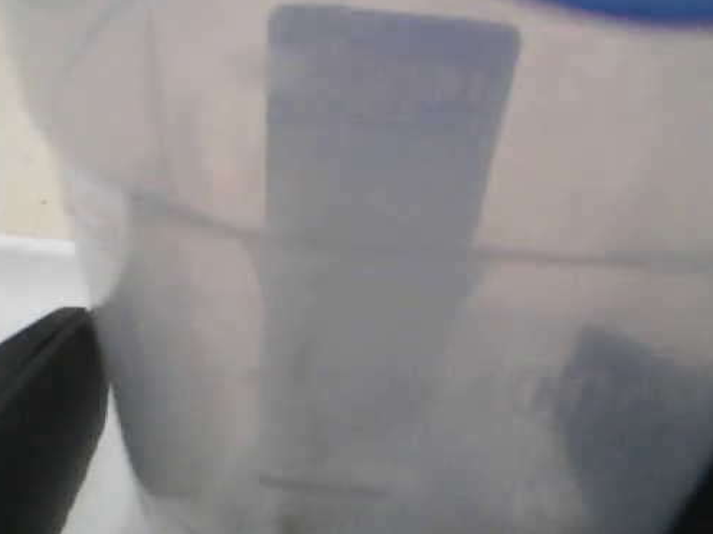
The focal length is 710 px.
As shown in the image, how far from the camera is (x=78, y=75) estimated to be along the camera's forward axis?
284mm

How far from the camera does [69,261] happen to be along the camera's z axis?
218 mm

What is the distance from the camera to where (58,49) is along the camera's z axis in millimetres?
297

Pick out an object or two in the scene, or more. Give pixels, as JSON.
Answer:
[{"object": "container", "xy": [380, 327]}]

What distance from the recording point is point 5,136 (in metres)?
0.28

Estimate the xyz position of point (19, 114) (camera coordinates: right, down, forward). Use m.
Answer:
(-0.142, -0.064, 0.295)

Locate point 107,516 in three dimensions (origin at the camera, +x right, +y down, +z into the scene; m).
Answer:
(-0.055, 0.054, 0.162)

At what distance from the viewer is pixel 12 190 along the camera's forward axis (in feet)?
0.83

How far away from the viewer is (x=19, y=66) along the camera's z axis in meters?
0.32

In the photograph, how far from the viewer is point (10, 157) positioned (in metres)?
0.27

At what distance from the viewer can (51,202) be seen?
250 millimetres
